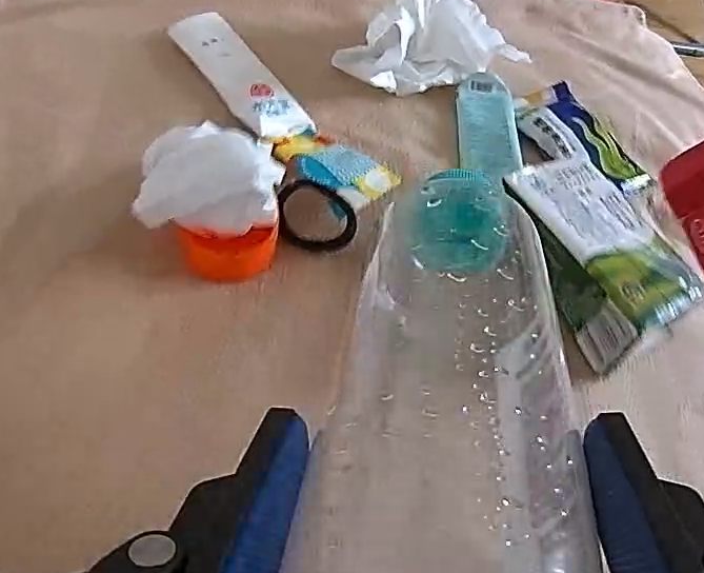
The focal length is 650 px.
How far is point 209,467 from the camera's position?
0.250m

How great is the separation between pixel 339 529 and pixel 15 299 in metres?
0.248

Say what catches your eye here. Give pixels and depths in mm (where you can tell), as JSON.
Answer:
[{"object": "orange cap", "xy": [228, 252], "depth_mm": 288}, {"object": "clear plastic bottle", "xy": [449, 545]}, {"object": "tan blanket", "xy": [18, 355], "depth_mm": 262}]

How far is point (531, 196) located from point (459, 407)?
0.221 meters

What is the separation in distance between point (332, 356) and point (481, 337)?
170 mm

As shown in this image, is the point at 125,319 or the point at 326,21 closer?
the point at 125,319

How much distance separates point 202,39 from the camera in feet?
1.287

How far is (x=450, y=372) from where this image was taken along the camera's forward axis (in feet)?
0.373

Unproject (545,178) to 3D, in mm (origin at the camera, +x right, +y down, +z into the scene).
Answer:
(98, -55, 318)

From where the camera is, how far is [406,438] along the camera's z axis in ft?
0.331

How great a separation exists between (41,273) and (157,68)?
0.163 m

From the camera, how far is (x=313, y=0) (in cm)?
46.1

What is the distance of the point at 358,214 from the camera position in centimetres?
33.7

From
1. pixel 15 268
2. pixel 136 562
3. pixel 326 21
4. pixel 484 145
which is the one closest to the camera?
pixel 136 562

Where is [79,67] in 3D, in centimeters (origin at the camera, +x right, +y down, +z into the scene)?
(-18.0, -13.7, 37.8)

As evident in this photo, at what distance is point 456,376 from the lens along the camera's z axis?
4.43 inches

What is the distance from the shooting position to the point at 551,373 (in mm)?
117

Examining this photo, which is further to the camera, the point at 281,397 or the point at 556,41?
the point at 556,41
